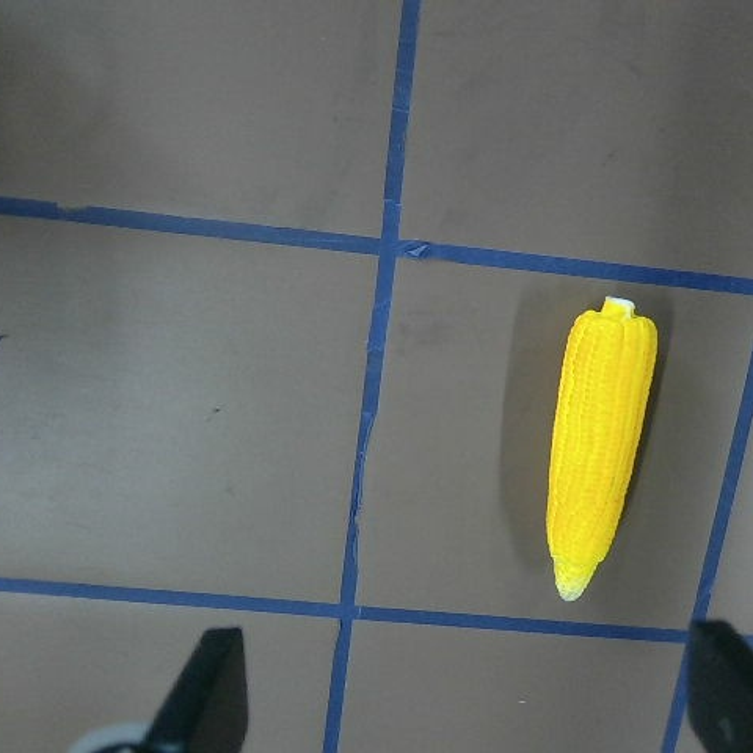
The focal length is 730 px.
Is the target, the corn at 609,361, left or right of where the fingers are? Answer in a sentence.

In this image, the corn at 609,361 sits on the gripper's right.

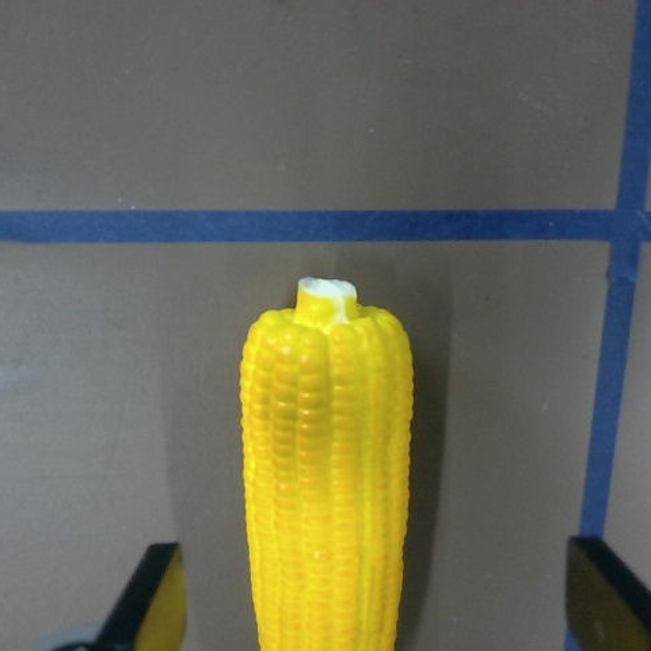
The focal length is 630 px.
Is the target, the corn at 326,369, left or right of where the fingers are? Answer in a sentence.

In this image, the corn at 326,369 sits on the gripper's left.

